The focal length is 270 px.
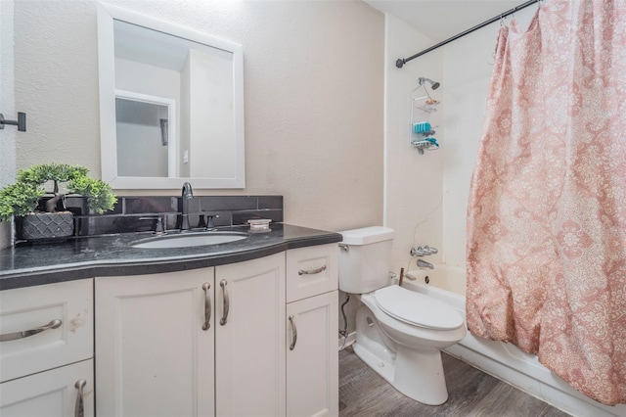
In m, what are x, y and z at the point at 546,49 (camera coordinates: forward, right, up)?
(1.43, 1.21, 0.83)

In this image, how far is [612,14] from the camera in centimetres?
125

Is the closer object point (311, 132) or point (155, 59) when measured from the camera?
point (155, 59)

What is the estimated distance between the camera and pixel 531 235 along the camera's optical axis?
1.49 metres

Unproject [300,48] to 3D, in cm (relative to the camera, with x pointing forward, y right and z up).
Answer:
(169, -8, 98)

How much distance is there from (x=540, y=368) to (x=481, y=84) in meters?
2.04

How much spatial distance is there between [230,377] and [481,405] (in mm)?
1334

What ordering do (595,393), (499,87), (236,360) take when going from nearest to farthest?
(236,360) < (595,393) < (499,87)

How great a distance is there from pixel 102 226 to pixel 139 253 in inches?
19.7

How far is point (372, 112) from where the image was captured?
2047 mm

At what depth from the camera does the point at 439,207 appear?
2.52 meters

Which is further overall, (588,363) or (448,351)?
(448,351)

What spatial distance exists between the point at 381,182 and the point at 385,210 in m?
0.22

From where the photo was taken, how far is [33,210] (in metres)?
0.95

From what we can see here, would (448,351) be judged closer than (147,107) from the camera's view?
No

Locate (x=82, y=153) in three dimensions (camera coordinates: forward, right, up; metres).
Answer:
(1.13, -0.95, 0.23)

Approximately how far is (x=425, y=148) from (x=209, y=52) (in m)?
1.75

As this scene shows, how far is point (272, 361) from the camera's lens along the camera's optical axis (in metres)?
0.99

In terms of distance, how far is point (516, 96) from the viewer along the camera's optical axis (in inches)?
61.2

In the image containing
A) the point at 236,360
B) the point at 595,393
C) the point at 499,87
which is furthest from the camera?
the point at 499,87

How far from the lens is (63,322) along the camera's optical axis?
665 mm

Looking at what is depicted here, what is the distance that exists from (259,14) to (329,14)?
52 centimetres

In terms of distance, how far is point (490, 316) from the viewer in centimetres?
157
